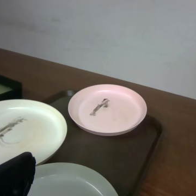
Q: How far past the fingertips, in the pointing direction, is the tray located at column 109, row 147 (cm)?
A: About 20.5 cm.
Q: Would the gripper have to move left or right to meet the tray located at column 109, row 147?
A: Left.
